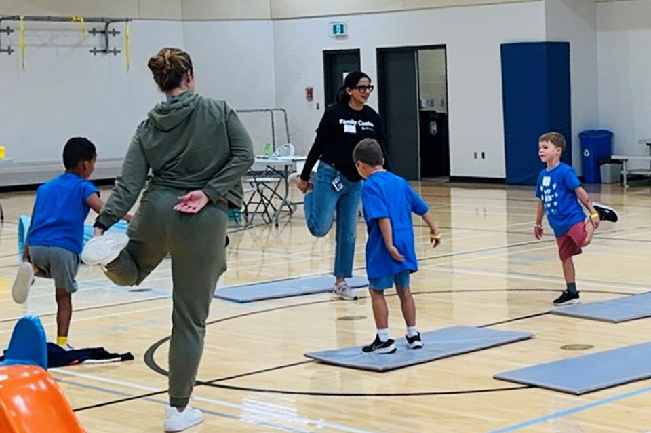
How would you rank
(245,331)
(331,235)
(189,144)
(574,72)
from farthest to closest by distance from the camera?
(574,72)
(331,235)
(245,331)
(189,144)

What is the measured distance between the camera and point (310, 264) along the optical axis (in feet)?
48.1

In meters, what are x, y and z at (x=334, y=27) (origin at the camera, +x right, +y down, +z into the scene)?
(0.16, -3.27, 28.17)

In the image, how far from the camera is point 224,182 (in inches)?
279

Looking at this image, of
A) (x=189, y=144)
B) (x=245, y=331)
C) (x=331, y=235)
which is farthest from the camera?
(x=331, y=235)

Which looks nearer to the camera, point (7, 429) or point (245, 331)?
point (7, 429)

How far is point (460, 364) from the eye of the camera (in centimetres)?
889

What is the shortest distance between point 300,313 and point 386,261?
228 centimetres

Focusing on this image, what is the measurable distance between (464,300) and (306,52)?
17824mm

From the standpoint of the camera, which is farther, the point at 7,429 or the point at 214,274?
the point at 214,274

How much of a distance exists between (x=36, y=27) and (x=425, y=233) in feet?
38.1

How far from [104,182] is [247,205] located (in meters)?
7.70

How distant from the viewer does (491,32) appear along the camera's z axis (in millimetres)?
25397

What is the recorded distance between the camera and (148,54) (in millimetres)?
28911

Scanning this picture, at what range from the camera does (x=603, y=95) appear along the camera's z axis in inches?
1009

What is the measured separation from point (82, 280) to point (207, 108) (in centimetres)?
732

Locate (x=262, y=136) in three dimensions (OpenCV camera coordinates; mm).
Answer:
(-1174, -1475, 30156)

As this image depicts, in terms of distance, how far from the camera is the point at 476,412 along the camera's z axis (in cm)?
752

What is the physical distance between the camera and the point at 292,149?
20.7 meters

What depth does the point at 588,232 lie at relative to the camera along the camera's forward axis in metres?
11.2

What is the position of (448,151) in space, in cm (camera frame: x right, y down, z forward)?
(205, -109, 2718)

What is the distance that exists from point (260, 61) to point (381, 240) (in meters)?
21.0

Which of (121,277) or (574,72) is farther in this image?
(574,72)
